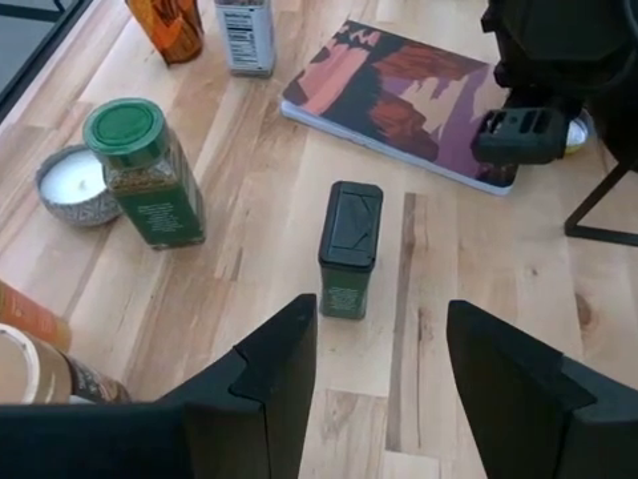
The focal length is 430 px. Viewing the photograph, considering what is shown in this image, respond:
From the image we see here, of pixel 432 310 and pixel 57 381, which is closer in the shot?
pixel 57 381

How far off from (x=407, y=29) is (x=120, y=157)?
13.98 inches

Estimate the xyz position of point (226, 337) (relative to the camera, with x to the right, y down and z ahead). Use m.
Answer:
(-0.063, 0.067, 0.298)

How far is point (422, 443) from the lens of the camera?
26.0 centimetres

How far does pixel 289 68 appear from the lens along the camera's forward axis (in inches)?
17.23

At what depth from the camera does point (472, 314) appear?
91 mm

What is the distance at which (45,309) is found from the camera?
28.2 cm

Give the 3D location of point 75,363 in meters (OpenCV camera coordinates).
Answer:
(-0.117, 0.060, 0.213)

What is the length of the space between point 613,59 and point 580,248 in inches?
5.50

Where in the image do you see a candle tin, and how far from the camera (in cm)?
(69,180), 33.1 cm

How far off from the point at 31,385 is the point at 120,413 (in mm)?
175

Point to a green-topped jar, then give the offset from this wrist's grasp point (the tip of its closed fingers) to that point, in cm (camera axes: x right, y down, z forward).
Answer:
[145,173], offset (-12.0, -5.8, 15.3)

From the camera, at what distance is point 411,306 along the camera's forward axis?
306 mm

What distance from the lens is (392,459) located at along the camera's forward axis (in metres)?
0.26

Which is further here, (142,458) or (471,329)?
(471,329)

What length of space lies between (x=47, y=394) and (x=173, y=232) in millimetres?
151

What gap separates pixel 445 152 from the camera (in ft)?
1.21

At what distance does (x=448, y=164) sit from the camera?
0.36 metres

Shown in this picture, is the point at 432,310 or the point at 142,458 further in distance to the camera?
the point at 432,310
